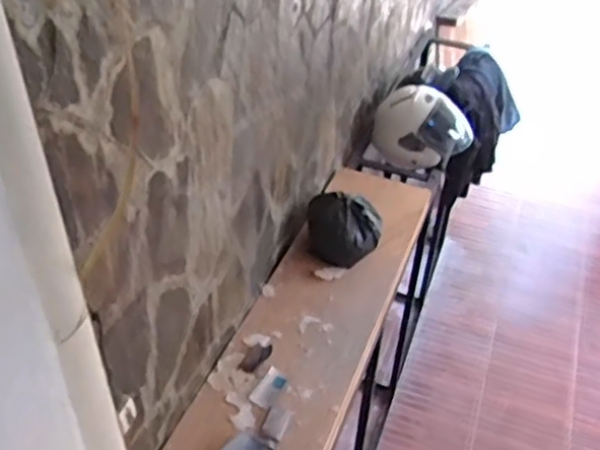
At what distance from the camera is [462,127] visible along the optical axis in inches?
90.71

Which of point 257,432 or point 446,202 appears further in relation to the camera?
point 446,202

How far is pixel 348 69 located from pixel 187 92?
99.0 cm

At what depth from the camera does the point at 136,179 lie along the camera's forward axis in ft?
3.211

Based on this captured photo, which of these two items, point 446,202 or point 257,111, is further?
point 446,202

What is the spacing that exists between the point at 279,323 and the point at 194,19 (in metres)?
0.807

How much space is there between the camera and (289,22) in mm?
1380

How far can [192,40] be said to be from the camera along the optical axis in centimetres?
101.1

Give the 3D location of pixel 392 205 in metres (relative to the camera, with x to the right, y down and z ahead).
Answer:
(0.271, -0.057, 1.972)

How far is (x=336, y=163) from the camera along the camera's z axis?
2054 mm

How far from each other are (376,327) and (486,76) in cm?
141.5

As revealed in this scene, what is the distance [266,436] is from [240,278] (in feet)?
1.133

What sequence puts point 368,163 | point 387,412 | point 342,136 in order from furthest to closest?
point 387,412, point 368,163, point 342,136

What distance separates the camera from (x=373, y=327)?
1.650 m

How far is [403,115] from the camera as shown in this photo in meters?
2.225

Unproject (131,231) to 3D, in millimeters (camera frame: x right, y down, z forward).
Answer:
(-245, 9, 1007)

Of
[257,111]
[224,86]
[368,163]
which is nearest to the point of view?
[224,86]

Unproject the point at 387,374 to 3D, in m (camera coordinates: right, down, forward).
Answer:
(0.375, 0.641, 2.888)

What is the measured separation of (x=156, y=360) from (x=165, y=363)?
42mm

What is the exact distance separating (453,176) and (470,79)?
40.2 cm

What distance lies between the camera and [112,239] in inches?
37.82

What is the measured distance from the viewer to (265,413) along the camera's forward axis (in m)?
1.410

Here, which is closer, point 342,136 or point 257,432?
point 257,432
